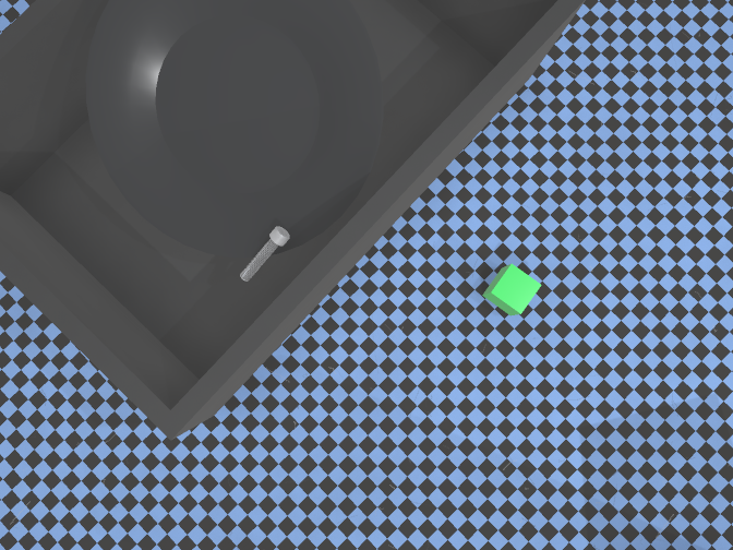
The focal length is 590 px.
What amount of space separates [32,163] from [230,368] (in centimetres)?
26.6

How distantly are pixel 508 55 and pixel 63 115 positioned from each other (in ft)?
1.107

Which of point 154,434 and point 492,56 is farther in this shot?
point 492,56

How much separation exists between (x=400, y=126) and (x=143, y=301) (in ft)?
0.838

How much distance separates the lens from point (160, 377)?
1.256 feet

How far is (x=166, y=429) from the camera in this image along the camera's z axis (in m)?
0.341

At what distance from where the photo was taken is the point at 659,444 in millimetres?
473

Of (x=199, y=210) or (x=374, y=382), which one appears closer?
(x=199, y=210)

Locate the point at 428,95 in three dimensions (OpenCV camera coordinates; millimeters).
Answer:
(51, -150, 494)

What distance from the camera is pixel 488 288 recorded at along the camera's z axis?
1.562 feet

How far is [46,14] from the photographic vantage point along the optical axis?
0.367 meters

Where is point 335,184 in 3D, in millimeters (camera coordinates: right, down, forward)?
(-21, -61, 399)

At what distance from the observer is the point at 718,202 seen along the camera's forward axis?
1.632 ft

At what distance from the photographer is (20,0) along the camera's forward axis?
1.614 feet

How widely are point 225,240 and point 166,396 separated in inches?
4.72

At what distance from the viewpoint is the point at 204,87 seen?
39.9 centimetres

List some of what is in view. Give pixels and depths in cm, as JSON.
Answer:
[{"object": "cube", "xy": [512, 289], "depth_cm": 45.4}, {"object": "bolt", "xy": [268, 249], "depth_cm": 40.6}]
